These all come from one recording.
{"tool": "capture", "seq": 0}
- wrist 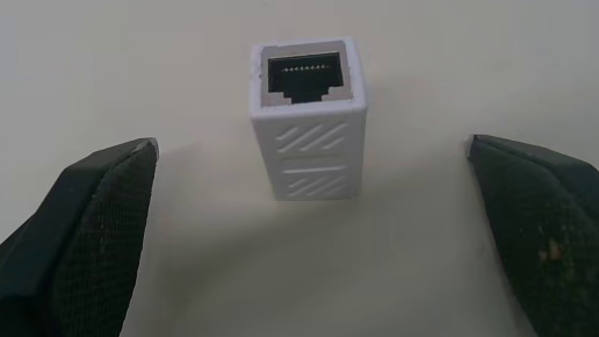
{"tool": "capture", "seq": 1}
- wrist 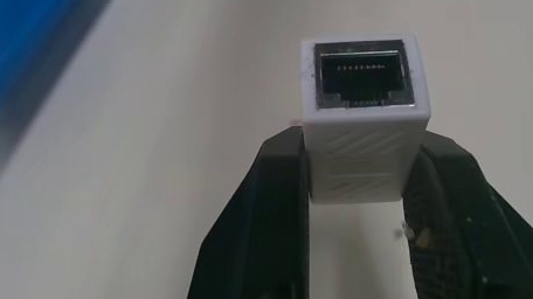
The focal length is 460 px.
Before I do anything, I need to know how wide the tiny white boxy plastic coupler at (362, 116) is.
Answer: 0.021 metres
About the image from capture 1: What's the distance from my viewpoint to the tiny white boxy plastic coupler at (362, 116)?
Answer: 0.075 metres
